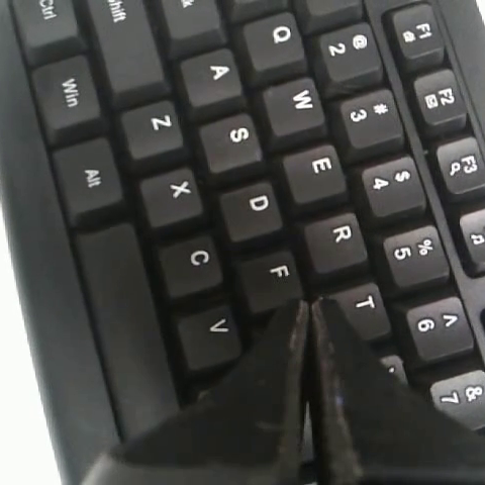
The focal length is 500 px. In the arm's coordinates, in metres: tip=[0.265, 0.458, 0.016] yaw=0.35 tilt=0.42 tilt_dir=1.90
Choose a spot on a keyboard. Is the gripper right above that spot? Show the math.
Keyboard: pixel (213, 162)
Going straight down, the gripper lands at: (308, 355)
Offset right in the picture ≈ -0.026 m
Offset up in the picture ≈ 0.050 m
Picture right, in the arm's axes = (cos(yaw), sin(yaw)) = (cos(0.35), sin(0.35)) = (0.939, 0.343)
Picture up, in the arm's axes = (-sin(yaw), cos(yaw)) = (-0.343, 0.939)
Move = offset right · picture right + offset up · picture up = -0.026 · (0.939, 0.343) + 0.050 · (-0.343, 0.939) = (-0.042, 0.038) m
Goal = tip + move = (0.265, 0.458) + (-0.042, 0.038) = (0.223, 0.496) m
Length of the move = √((-0.042)² + 0.038²) = 0.057 m
Lined up (within 0.02 m)? 0.057 ≥ 0.02, so no
